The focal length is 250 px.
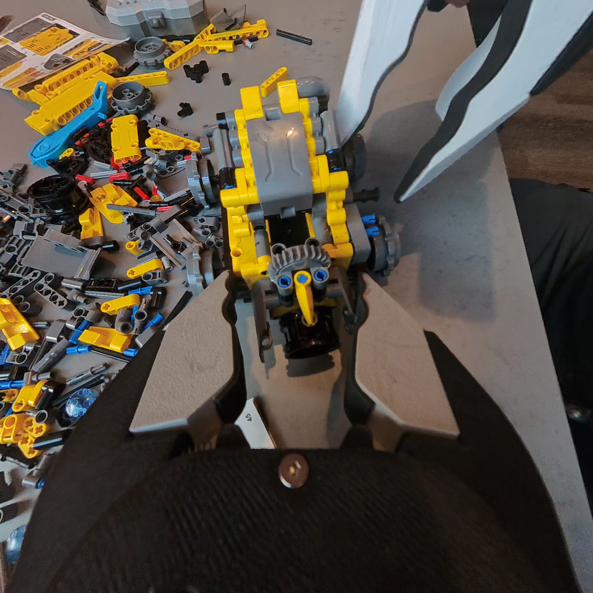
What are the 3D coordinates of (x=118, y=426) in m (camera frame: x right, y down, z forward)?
(-0.044, 0.032, 0.061)

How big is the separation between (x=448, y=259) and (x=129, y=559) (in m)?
0.207

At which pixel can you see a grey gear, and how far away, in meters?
(298, 256), 0.108 meters

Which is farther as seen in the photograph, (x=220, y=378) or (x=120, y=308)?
(x=120, y=308)

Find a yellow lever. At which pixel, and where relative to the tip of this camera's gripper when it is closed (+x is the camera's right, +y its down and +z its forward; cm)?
(304,295), offset (0.4, 1.5, -4.4)

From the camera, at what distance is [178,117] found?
247mm

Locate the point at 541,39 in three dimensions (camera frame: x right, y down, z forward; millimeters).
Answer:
(95, -99, 96)

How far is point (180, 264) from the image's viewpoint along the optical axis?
181mm

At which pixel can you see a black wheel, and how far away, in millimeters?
(308, 337), 120 millimeters

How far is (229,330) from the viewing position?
91mm

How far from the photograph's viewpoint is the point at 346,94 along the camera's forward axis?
0.115 m

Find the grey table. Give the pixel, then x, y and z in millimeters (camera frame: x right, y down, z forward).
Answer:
(449, 256), at (111, -29, 181)

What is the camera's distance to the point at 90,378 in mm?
158

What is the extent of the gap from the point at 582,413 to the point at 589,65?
6.964ft

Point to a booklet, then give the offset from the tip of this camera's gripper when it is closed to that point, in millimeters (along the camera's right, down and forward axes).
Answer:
(38,48), offset (-312, -286, 149)

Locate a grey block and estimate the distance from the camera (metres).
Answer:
(153,15), 0.269 metres

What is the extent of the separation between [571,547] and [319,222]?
0.201 metres

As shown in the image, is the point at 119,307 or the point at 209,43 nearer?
the point at 119,307

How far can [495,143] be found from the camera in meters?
0.218

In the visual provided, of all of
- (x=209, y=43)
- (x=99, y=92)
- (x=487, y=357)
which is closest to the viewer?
(x=487, y=357)

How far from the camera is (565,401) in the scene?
0.686 ft

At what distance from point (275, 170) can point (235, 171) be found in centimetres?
1.9

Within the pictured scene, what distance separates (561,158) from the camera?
1.074 metres
